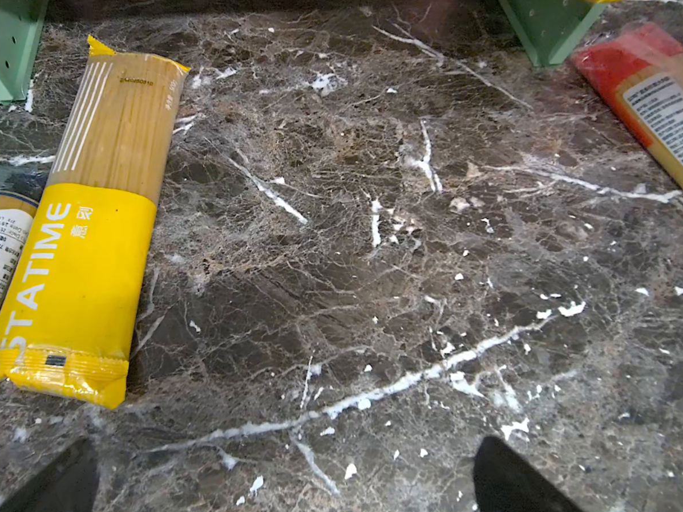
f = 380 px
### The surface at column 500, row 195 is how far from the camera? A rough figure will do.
13 inches

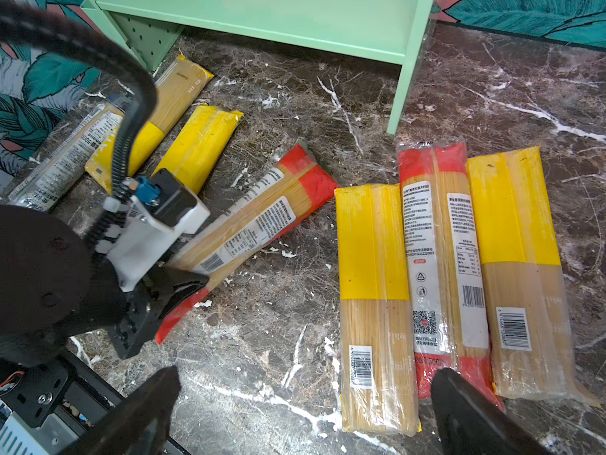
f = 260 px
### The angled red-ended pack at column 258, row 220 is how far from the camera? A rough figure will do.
12 inches

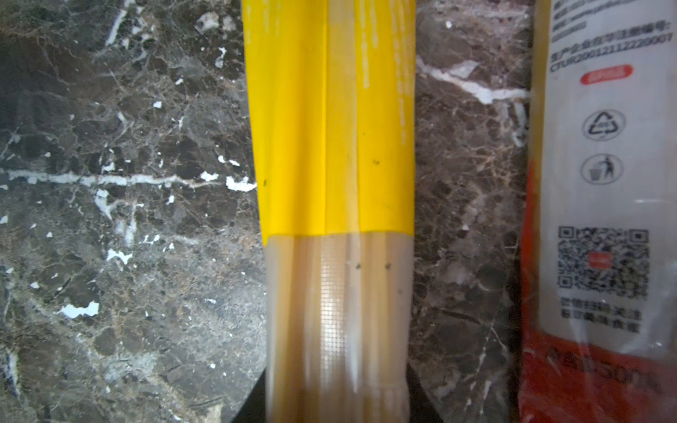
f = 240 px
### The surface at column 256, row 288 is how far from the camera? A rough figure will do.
5 inches

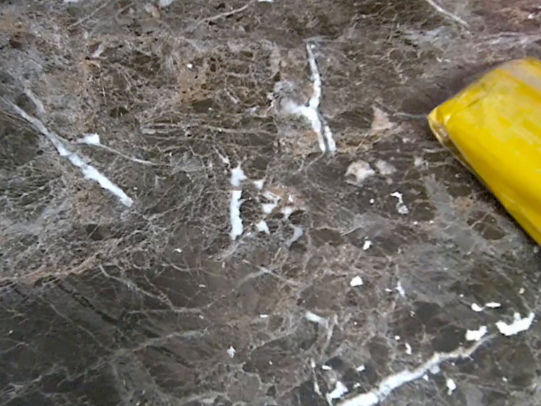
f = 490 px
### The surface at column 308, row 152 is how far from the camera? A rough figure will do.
11 inches

